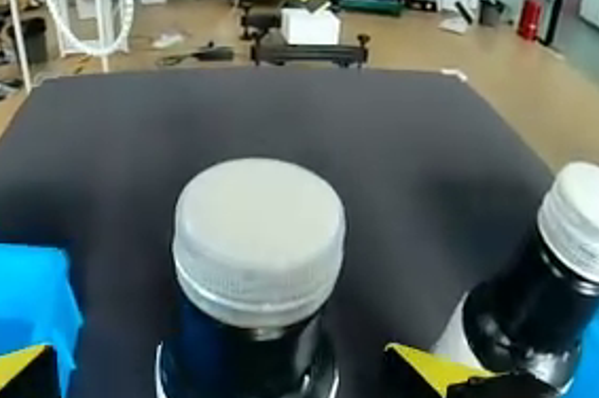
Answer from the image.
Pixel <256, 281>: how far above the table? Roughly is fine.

It's 8 inches up.

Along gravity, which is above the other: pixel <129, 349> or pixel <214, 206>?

It's pixel <214, 206>.

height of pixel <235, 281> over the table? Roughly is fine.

It's 8 inches up.

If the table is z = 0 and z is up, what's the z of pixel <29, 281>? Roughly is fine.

Its height is 2 inches.

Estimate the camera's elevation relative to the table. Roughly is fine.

It's 10 inches up.

